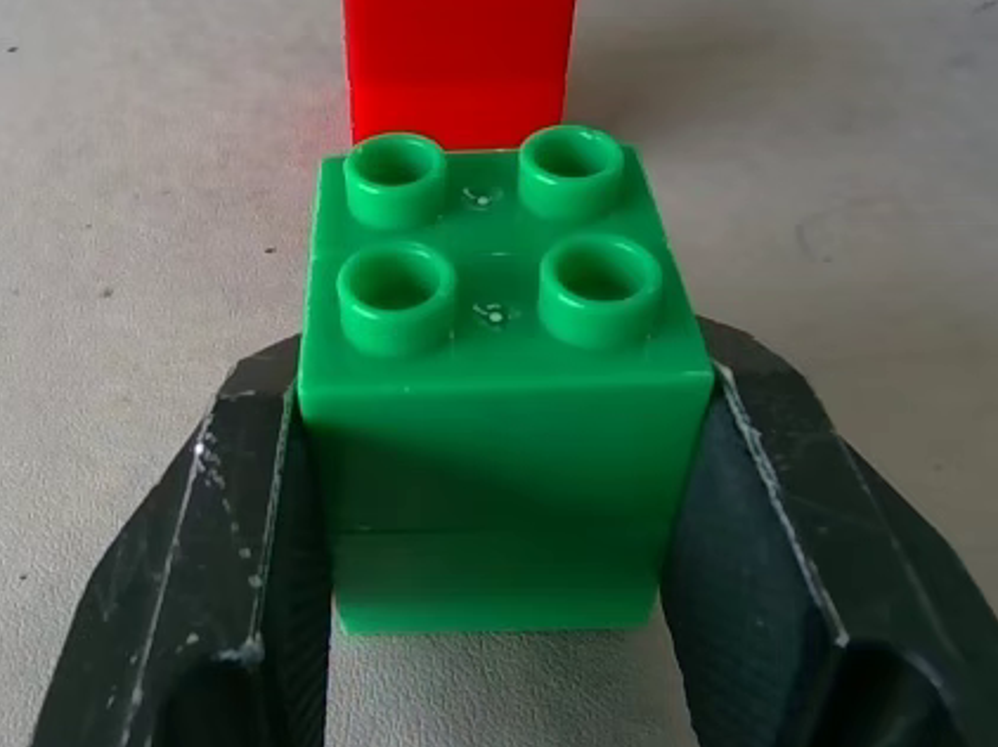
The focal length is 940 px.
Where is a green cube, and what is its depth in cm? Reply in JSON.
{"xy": [504, 377], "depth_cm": 7.4}
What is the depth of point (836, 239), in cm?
13.8
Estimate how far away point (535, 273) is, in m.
0.083
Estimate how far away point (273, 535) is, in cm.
6.4
